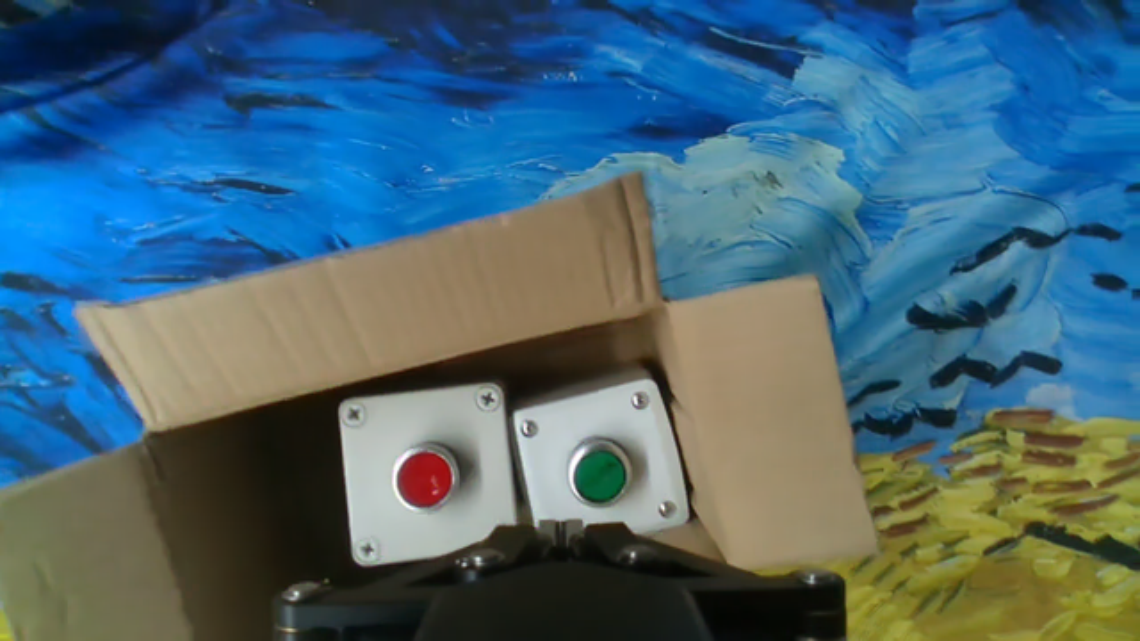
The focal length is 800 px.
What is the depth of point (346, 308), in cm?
28.8
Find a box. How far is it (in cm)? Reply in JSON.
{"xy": [394, 305], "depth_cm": 29.1}
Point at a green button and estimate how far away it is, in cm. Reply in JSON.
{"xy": [599, 472], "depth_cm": 35.9}
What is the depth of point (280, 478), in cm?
43.4
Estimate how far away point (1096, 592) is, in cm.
44.7
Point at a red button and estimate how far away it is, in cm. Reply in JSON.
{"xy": [424, 479], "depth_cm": 34.9}
